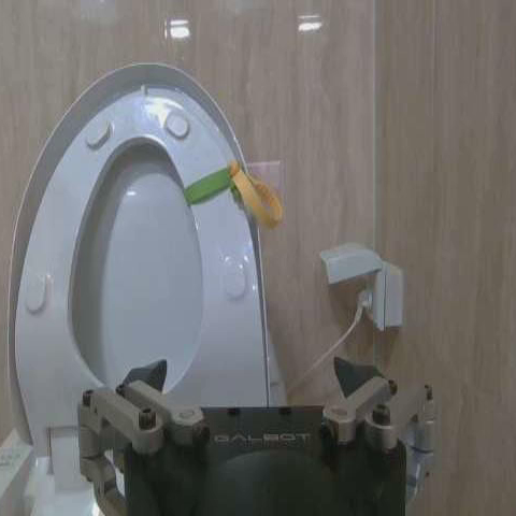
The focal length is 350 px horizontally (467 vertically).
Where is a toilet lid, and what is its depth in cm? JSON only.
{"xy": [131, 276], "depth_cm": 59.0}
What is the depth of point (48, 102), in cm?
85.4
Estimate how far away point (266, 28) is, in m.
0.828
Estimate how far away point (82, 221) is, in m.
0.549
